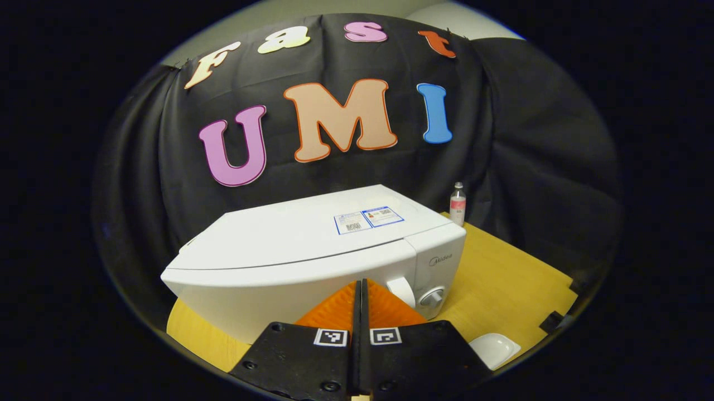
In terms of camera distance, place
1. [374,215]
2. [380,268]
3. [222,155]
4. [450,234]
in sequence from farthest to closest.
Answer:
[222,155] > [374,215] > [450,234] > [380,268]

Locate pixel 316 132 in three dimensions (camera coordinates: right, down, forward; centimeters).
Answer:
(-12.9, -26.0, 51.6)

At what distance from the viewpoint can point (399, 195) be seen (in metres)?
0.317

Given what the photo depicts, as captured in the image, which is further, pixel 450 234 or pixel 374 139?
pixel 374 139

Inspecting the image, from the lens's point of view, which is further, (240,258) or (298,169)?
(298,169)

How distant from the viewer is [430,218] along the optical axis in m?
0.214

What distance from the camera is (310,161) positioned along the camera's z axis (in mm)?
550

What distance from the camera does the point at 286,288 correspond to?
0.450 feet

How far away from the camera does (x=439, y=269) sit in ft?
0.601

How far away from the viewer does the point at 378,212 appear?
0.254 metres

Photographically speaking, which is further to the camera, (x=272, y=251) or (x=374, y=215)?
(x=374, y=215)

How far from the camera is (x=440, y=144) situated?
2.046 feet

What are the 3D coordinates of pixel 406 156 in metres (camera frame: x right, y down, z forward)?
(0.183, -0.198, 0.610)

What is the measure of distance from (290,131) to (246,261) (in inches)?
19.17

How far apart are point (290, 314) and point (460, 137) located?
83.2 cm

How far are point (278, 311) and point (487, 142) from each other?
99.6cm

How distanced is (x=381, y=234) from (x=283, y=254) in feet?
0.362

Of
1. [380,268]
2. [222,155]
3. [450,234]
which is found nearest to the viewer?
[380,268]

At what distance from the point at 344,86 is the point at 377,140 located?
25.1 centimetres

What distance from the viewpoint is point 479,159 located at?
2.243 ft

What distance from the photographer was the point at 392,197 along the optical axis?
31.2 centimetres

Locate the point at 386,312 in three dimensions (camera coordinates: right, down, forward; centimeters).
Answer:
(1.9, 7.6, 9.0)

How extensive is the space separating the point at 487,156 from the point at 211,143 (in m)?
1.194
